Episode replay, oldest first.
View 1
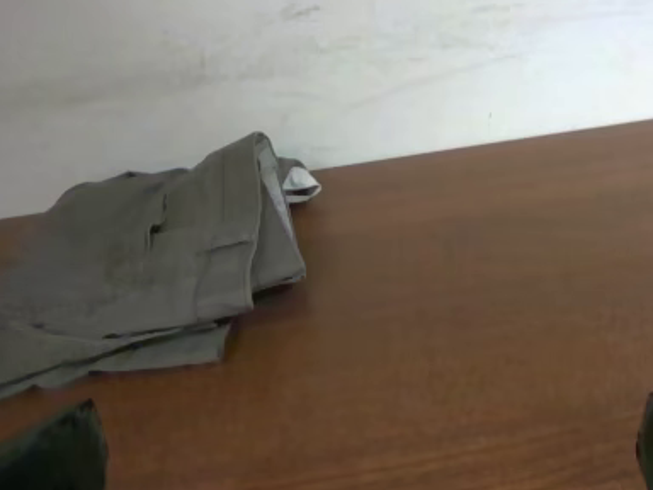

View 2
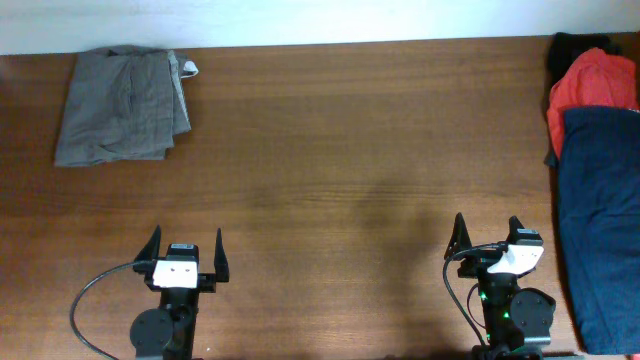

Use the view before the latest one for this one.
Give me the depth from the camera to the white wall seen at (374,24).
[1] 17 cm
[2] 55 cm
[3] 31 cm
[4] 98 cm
[2]
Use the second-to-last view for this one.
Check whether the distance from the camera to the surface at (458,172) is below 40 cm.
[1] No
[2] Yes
[1]
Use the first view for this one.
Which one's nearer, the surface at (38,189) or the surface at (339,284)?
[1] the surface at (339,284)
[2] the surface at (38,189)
[1]
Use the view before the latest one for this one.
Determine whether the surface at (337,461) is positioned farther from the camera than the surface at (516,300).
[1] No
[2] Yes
[1]
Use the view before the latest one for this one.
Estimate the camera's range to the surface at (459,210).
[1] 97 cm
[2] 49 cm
[2]
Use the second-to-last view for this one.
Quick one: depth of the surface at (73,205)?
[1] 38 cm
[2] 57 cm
[2]
